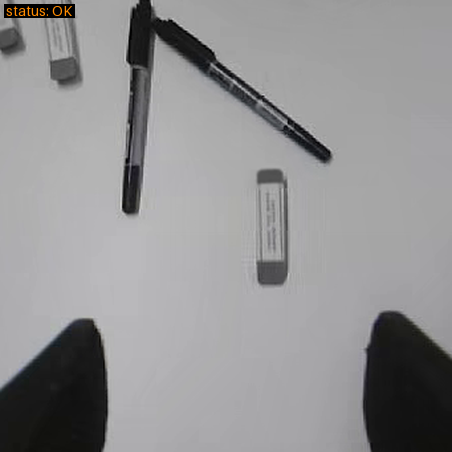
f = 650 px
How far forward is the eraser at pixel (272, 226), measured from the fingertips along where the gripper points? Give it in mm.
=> 234mm
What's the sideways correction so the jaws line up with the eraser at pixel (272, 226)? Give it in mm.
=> Right: 24mm
